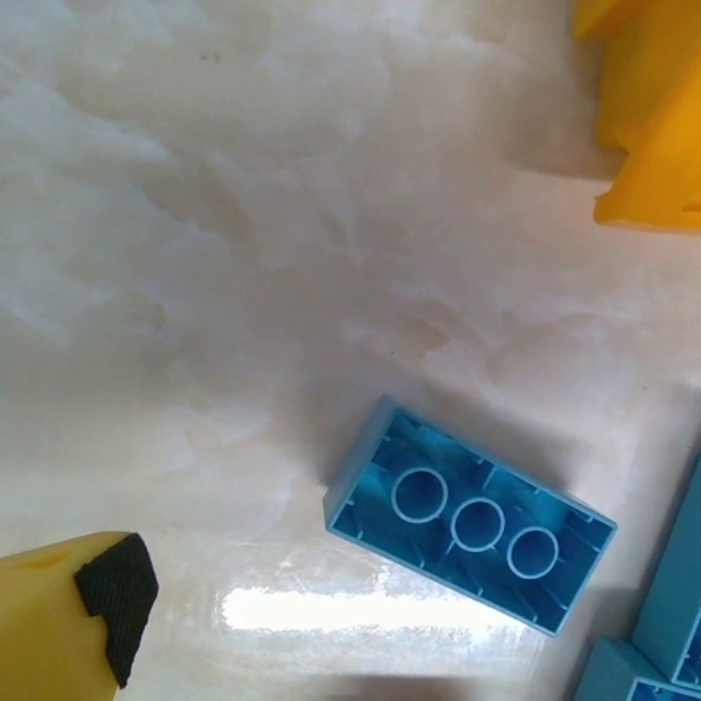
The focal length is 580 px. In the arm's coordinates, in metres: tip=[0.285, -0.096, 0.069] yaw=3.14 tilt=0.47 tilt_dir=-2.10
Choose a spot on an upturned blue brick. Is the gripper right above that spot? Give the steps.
Upturned blue brick: pixel (466, 514)
Where the gripper would land: (388, 495)
Error right in the image ≈ 0.019 m
Error up in the image ≈ -0.007 m
Image right, in the arm's axes = (cos(yaw), sin(yaw)) = (cos(3.14), sin(3.14)) = (-1.000, 0.002)
Image up, in the arm's axes = (-sin(yaw), cos(yaw)) = (-0.002, -1.000)
Move = error right × image right + error up × image up = 0.019 × (-1.000, 0.002) + (-0.007) × (-0.002, -1.000) = (-0.019, 0.007) m
Goal = tip + move = (0.285, -0.096) + (-0.019, 0.007) = (0.266, -0.089) m
Length of the move = √((-0.019)² + 0.007²) = 0.02025 m
Lined up (within 0.02 m)? 0.02025 ≥ 0.02, so no
